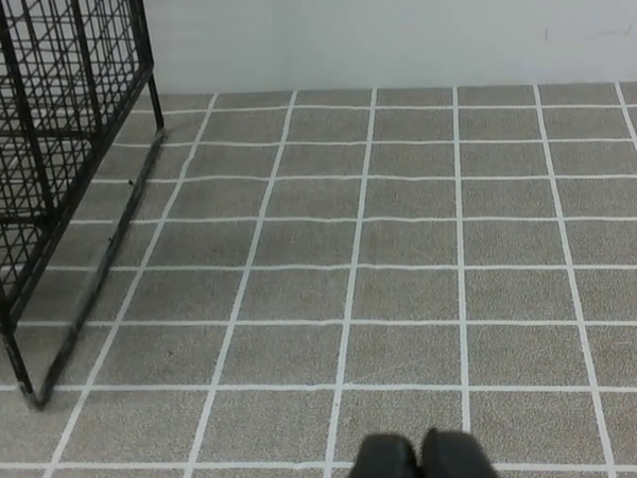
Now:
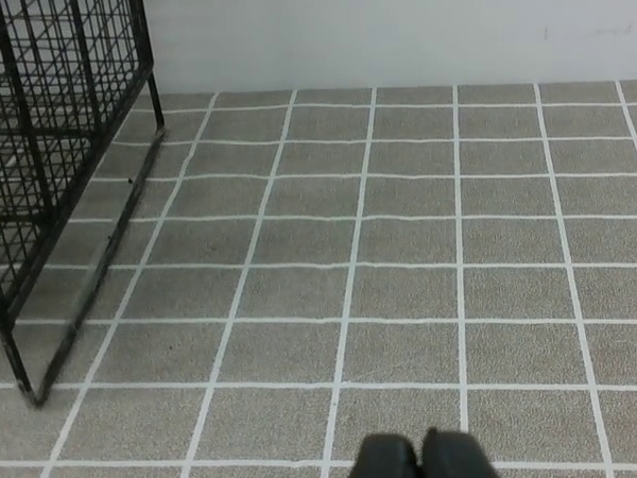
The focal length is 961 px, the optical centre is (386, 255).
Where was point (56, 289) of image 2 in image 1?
[57, 291]
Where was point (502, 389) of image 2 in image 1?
[504, 390]
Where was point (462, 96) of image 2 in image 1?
[462, 97]
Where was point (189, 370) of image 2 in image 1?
[191, 372]
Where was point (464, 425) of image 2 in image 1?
[466, 426]
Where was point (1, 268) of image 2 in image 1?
[3, 269]
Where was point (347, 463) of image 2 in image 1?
[349, 464]
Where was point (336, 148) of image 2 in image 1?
[336, 149]
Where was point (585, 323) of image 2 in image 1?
[586, 325]
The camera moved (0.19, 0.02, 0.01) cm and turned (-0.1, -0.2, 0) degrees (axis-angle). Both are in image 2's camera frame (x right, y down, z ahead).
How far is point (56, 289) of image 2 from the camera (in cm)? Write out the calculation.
In image 1: (57, 291)
Lens distortion: small
With the camera's turn undone = (57, 291) rotated by (0.1, 0.2, 0) degrees = (61, 289)
Disparity in x = 61 - 56 = 5 px, too small to triangulate
Depth ≈ 42.9 cm
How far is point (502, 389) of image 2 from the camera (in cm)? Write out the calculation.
In image 1: (504, 390)
Lens distortion: small
With the camera's turn undone = (504, 390) rotated by (0.1, 0.2, 0) degrees = (507, 388)
Disparity in x = 507 - 502 = 5 px, too small to triangulate
Depth ≈ 36.4 cm
